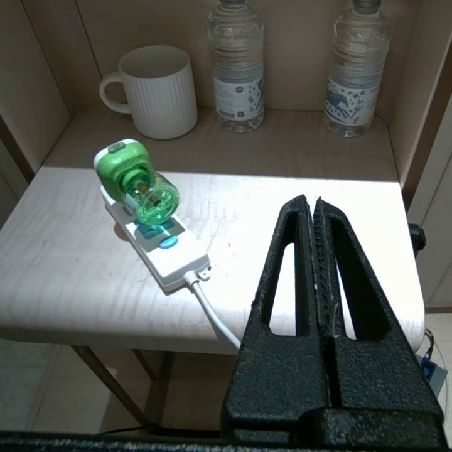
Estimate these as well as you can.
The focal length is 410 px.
length of the translucent green bottle at (x=134, y=184) (mm): 90
distance the translucent green bottle at (x=134, y=184) to the white power strip at (x=172, y=253) (mm): 80
depth reading for the white power strip (mm): 427
